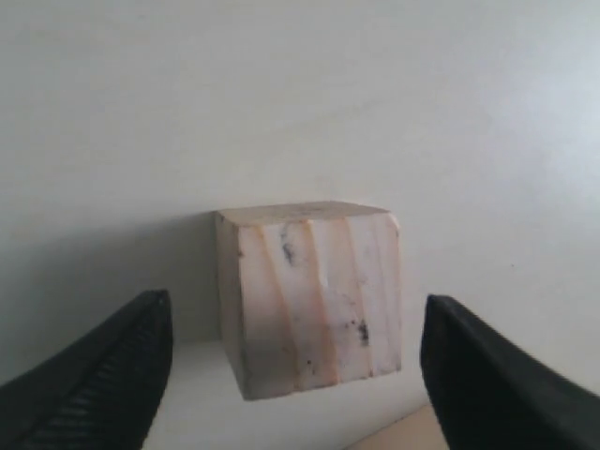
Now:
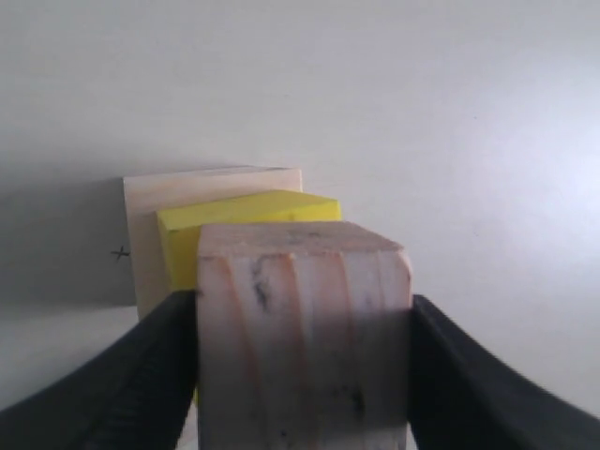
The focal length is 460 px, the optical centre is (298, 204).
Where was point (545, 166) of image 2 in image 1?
out of view
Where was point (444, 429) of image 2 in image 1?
on the gripper
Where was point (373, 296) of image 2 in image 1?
moved
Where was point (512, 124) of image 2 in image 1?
out of view
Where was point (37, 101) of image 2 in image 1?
[231, 403]
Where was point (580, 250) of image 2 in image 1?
out of view
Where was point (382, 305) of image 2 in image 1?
moved
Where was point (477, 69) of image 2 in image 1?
out of view
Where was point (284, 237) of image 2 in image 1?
moved
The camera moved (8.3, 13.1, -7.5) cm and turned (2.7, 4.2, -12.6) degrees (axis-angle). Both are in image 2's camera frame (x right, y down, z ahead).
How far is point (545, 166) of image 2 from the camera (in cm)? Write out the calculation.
In image 1: out of view, so can't triangulate
Depth ≈ 38.3 cm
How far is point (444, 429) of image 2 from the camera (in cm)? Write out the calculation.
In image 1: it moves with the camera, so can't triangulate
Depth ≈ 8.7 cm
